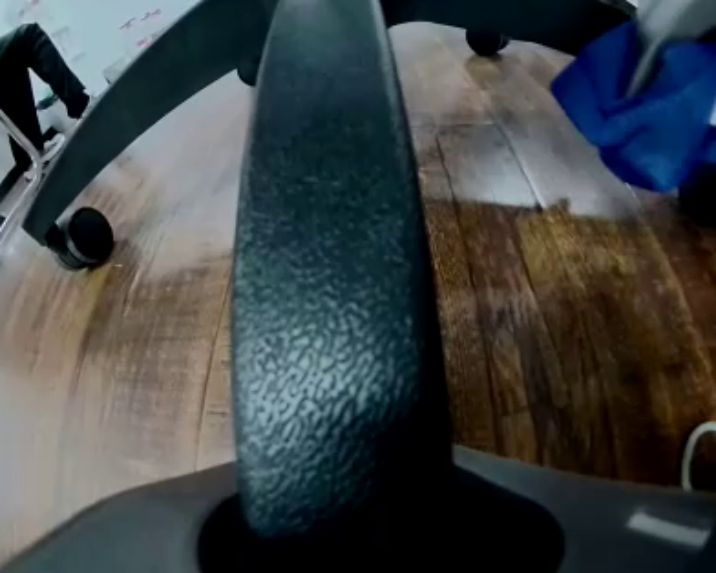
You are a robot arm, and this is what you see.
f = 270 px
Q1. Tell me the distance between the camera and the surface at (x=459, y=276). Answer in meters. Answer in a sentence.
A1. The surface at (x=459, y=276) appears at a camera distance of 0.161 metres.

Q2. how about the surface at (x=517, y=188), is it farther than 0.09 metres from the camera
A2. Yes.

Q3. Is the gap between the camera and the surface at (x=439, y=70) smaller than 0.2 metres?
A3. No.

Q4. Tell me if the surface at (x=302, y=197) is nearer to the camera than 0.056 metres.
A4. No.

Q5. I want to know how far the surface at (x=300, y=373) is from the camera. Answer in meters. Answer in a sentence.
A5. The depth of the surface at (x=300, y=373) is 0.077 metres.

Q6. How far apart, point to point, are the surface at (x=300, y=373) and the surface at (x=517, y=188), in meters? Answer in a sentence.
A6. A string stretched from the surface at (x=300, y=373) to the surface at (x=517, y=188) would measure 0.205 metres.

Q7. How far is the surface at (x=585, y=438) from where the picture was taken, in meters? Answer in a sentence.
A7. The distance from the camera to the surface at (x=585, y=438) comes out to 0.102 metres.

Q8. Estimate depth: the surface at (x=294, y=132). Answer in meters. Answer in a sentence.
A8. The picture puts the surface at (x=294, y=132) at a depth of 0.098 metres.

